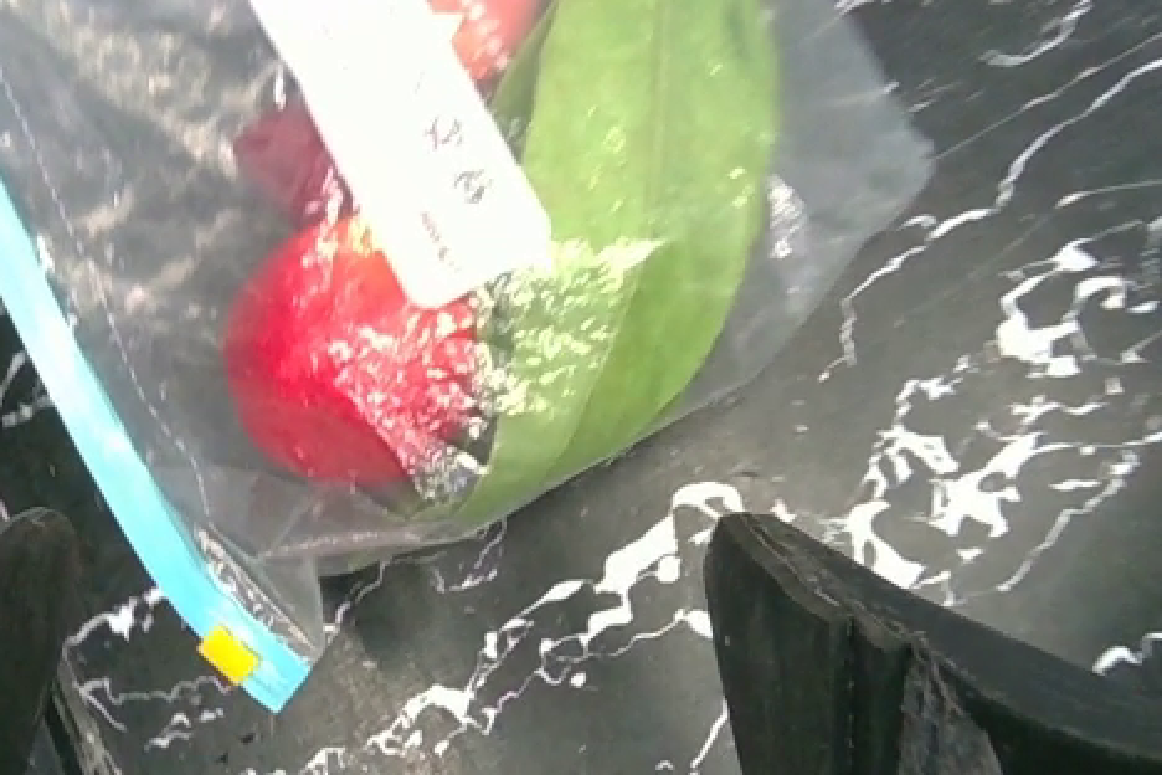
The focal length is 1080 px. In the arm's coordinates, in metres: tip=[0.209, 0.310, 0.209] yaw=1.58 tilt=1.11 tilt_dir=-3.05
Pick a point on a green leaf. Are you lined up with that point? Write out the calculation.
Green leaf: at (646, 150)
Where the gripper would land if lowered vertically: (516, 602)
Gap right in the image ≈ 0.043 m
Gap up in the image ≈ 0.108 m
Image right, in the arm's axes = (cos(yaw), sin(yaw)) = (cos(1.58), sin(1.58)) = (-0.009, 1.000)
Image up, in the arm's axes = (-sin(yaw), cos(yaw)) = (-1.000, -0.009)
Move = gap right × image right + gap up × image up = 0.043 × (-0.009, 1.000) + 0.108 × (-1.000, -0.009) = (-0.108, 0.042) m
Target = tip + move = (0.209, 0.310) + (-0.108, 0.042) = (0.101, 0.352) m
Distance to move = √((-0.108)² + 0.042²) = 0.116 m
Lined up (within 0.02 m)? 0.116 ≥ 0.02, so no
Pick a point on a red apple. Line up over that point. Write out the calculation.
Red apple: at (348, 361)
Where the gripper would land if lowered vertically: (516, 602)
Gap right in the image ≈ -0.033 m
Gap up in the image ≈ 0.055 m
Image right, in the arm's axes = (cos(yaw), sin(yaw)) = (cos(1.58), sin(1.58)) = (-0.009, 1.000)
Image up, in the arm's axes = (-sin(yaw), cos(yaw)) = (-1.000, -0.009)
Move = gap right × image right + gap up × image up = -0.033 × (-0.009, 1.000) + 0.055 × (-1.000, -0.009) = (-0.055, -0.033) m
Target = tip + move = (0.209, 0.310) + (-0.055, -0.033) = (0.154, 0.277) m
Distance to move = √((-0.055)² + (-0.033)²) = 0.064 m
Lined up before moving (within 0.02 m)? 0.064 ≥ 0.02, so no
